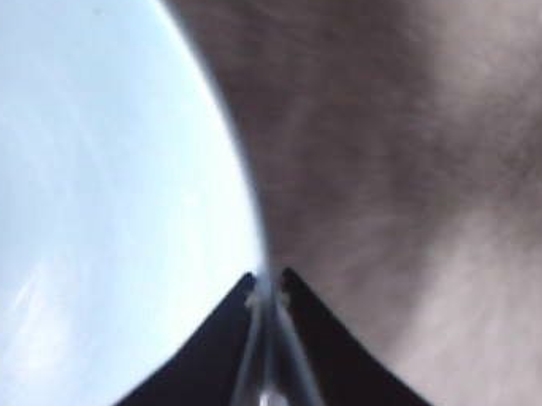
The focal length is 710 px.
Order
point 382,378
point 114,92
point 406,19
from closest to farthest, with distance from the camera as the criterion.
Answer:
point 382,378, point 406,19, point 114,92

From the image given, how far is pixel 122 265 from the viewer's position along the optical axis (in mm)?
173

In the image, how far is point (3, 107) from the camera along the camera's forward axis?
17.7 cm

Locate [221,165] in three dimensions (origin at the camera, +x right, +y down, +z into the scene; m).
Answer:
(-0.012, -0.009, 0.174)

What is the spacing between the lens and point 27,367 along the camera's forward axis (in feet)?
0.60

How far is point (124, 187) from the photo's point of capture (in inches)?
6.76

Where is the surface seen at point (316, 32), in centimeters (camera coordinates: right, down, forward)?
(1.0, -3.9, 16.2)

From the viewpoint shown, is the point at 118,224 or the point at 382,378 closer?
the point at 382,378

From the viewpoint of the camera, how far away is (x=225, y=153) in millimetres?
177

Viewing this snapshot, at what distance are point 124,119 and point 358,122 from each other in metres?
0.06

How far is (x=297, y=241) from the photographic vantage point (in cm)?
17.7

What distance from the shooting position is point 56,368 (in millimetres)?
180

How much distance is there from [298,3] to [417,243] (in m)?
0.06

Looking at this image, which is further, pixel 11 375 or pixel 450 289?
pixel 11 375

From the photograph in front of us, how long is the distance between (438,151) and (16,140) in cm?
10.3

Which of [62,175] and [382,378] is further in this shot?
[62,175]

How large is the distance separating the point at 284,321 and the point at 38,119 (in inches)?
3.79

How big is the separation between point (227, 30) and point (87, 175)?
0.05m

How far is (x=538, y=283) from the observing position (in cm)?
14.8

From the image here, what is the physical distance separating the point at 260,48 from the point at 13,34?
0.200 ft

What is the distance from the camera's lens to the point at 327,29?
160 millimetres

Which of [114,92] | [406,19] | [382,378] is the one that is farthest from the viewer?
[114,92]

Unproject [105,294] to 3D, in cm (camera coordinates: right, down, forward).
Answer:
(-4.0, 2.2, 17.5)
